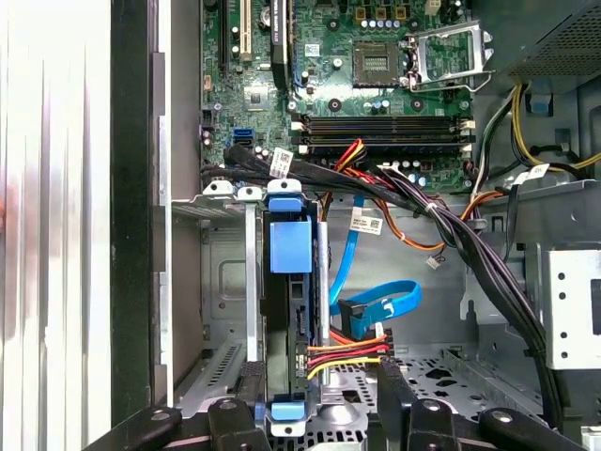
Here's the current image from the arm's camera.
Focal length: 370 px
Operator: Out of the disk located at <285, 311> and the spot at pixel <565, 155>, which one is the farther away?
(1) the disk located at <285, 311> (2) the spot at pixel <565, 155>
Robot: (2)
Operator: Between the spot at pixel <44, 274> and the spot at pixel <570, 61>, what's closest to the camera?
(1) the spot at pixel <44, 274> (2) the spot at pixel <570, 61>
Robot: (2)
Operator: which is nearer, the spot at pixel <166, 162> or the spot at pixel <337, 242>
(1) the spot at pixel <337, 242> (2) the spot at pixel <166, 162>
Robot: (2)
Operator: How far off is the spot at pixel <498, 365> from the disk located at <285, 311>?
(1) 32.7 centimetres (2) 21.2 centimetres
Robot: (2)
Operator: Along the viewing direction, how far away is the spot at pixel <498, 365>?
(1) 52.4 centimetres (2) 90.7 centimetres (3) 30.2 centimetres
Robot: (3)
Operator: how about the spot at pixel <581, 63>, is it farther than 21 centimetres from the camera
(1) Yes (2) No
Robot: (1)
